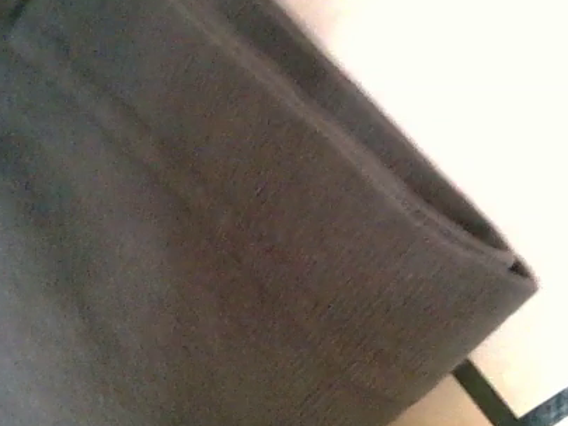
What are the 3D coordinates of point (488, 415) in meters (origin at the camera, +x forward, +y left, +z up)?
(0.086, -0.033, -0.032)

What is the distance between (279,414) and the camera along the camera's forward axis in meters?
0.090

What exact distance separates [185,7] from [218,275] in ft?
0.146

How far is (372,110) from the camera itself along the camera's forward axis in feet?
0.286

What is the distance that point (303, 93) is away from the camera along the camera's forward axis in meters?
0.089

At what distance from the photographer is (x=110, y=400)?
0.325ft

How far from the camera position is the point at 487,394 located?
86mm

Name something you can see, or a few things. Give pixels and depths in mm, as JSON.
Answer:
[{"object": "hem", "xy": [407, 318], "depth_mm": 84}]

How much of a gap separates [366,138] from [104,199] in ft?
0.156

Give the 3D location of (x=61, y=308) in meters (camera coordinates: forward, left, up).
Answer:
(0.102, 0.041, -0.018)

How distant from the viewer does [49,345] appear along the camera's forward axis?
10.3 cm

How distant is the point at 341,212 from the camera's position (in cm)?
8.7

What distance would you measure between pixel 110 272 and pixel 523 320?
0.070 m

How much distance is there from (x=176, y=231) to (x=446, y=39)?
0.176ft

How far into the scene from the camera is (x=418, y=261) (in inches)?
3.29
